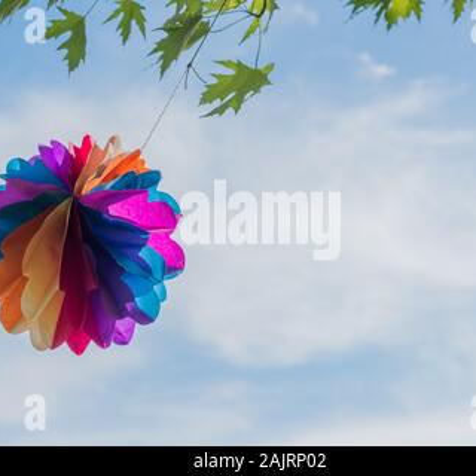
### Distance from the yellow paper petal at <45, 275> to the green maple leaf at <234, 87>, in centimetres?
30.1 centimetres

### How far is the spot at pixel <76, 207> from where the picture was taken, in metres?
1.396 metres

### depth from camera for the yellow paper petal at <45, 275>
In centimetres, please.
138.0 centimetres

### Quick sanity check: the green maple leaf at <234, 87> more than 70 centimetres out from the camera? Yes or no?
Yes

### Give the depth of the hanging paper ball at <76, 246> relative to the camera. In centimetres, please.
138.1 centimetres

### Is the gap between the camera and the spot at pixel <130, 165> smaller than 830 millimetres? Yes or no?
No

